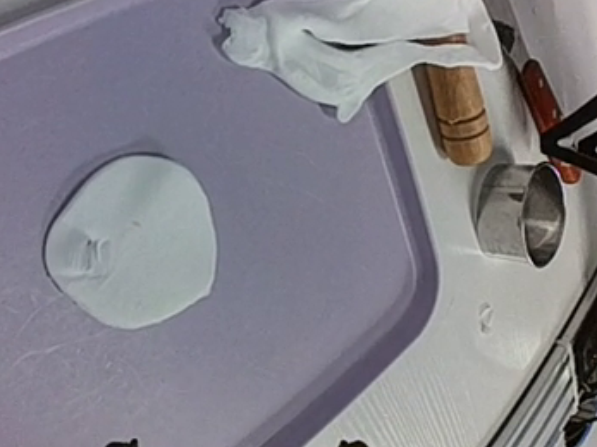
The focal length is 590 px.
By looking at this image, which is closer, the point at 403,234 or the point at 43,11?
the point at 43,11

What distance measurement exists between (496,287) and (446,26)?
7.79 inches

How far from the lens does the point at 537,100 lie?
404 mm

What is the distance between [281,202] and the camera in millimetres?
263

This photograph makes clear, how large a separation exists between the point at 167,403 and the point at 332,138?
0.144 m

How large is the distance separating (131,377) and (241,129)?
0.112 metres

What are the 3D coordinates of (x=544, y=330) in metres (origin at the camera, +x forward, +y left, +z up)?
(0.471, -0.212, -0.095)

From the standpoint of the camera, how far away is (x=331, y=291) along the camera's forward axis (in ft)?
0.945

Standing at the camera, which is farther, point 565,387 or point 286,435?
point 565,387

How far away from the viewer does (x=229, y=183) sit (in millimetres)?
244

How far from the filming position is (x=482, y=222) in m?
0.374

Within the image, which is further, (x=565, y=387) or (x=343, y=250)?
(x=565, y=387)

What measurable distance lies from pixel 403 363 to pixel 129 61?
23.2 centimetres

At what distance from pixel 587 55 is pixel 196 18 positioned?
42.4cm

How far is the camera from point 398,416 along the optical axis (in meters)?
0.343

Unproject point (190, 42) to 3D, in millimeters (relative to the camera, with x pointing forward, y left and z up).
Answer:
(224, 43, 73)

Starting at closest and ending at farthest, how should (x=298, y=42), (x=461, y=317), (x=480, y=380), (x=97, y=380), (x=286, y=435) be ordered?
1. (x=97, y=380)
2. (x=298, y=42)
3. (x=286, y=435)
4. (x=461, y=317)
5. (x=480, y=380)

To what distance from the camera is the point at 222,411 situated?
0.253 m

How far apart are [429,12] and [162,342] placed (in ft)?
0.667

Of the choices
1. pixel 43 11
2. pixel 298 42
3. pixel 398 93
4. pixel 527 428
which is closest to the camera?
pixel 43 11

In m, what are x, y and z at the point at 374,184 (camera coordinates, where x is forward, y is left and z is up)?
(0.302, -0.039, 0.020)

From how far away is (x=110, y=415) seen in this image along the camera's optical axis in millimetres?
217

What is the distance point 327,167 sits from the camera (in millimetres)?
279
